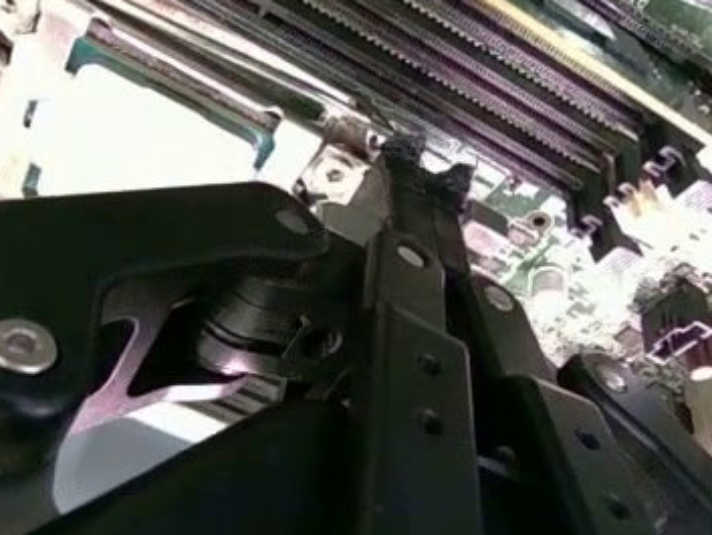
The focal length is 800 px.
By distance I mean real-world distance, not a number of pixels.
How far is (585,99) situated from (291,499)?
100mm

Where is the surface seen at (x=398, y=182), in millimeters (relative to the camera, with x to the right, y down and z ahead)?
(8, -15, 144)

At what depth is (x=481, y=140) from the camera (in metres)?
0.155

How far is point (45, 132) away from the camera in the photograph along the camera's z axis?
164mm

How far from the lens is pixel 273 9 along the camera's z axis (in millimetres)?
142

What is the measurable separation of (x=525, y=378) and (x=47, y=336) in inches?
2.26

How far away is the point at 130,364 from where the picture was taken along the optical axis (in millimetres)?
101

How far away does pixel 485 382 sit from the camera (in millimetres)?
106

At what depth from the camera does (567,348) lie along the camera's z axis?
7.95 inches

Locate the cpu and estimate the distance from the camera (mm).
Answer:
(134, 140), 161 mm

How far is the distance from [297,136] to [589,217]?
0.192 ft

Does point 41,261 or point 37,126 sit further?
point 37,126

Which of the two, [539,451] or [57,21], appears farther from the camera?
[57,21]

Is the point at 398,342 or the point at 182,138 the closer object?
the point at 398,342

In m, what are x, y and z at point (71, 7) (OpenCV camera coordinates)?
(-0.052, -0.047, 0.143)

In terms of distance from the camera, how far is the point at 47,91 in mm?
156

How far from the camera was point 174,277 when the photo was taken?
0.311 ft

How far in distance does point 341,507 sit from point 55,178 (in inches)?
4.97
